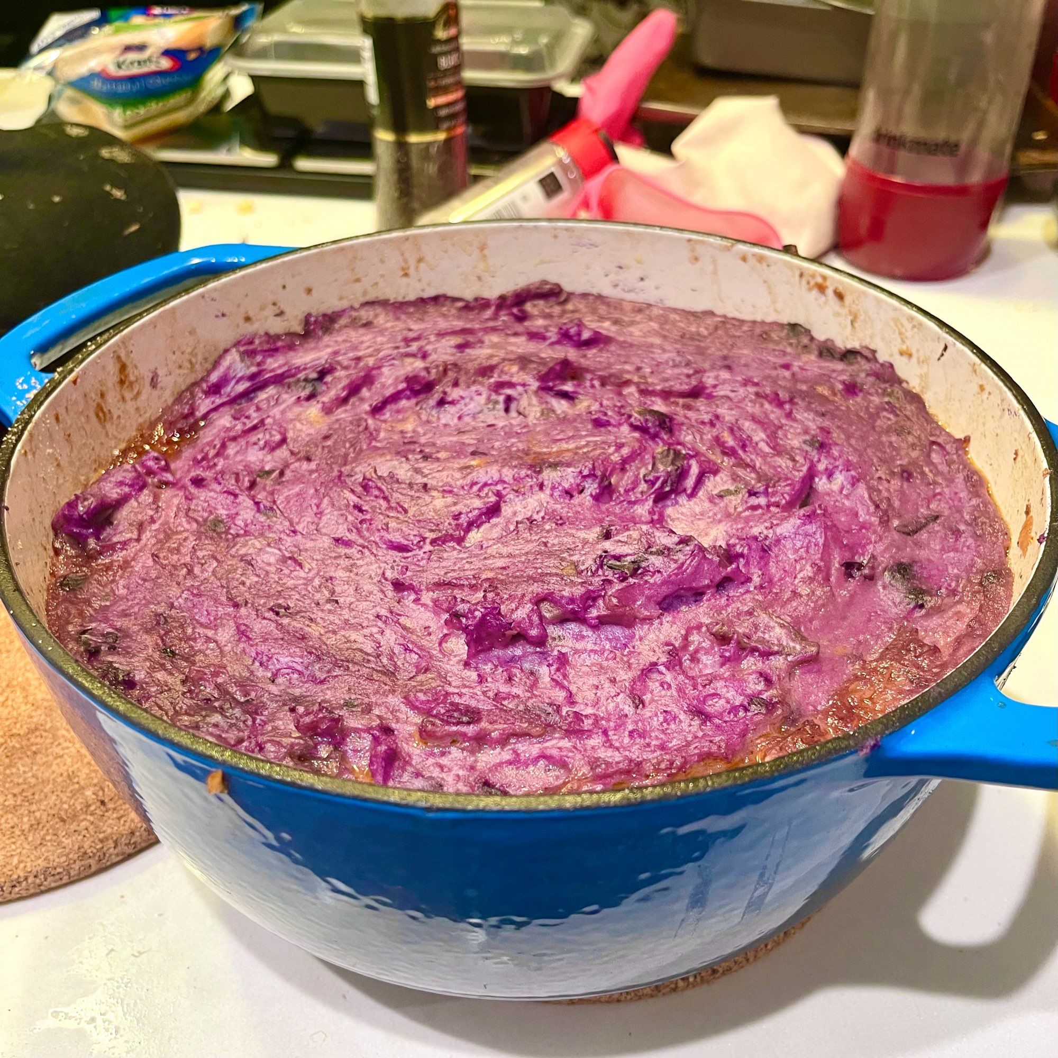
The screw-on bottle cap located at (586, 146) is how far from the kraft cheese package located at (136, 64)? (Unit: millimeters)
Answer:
324
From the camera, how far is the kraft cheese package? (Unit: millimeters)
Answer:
1024
